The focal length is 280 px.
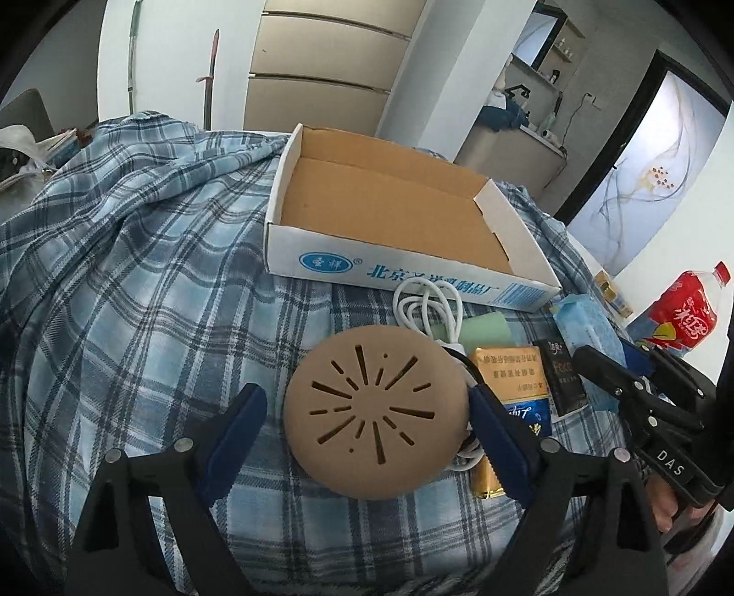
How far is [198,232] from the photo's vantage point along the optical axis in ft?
0.566

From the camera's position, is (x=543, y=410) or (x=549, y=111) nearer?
(x=543, y=410)

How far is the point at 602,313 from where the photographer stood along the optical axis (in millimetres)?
137

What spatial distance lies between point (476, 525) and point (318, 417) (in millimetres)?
110

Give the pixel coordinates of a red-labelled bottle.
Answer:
(684, 312)

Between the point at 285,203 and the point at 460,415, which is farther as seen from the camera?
the point at 285,203

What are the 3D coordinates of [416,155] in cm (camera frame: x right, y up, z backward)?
(5.6, 17.2, -27.8)

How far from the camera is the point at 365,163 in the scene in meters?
0.278

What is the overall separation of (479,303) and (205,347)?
0.195m

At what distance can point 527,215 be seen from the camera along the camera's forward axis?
320 millimetres

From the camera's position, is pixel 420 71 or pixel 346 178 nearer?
pixel 346 178

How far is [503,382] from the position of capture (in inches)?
5.60

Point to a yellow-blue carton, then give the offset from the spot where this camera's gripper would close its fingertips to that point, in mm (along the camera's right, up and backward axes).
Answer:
(514,381), offset (86, -7, -13)

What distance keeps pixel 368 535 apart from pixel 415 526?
25mm

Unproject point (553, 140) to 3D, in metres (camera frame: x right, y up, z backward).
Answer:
(1.236, 1.119, -1.317)

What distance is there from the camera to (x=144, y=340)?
0.386 ft

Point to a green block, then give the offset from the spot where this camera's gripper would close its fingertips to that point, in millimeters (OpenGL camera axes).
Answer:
[484, 328], offset (82, 22, -53)

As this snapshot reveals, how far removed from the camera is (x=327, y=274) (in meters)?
0.167

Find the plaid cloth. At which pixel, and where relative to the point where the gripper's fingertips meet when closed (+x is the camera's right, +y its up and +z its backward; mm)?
(138, 321), offset (-130, 28, 9)

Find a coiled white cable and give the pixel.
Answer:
(427,307)

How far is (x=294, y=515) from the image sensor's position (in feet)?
0.318

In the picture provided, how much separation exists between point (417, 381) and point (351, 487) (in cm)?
5.2

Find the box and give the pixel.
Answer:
(399, 271)
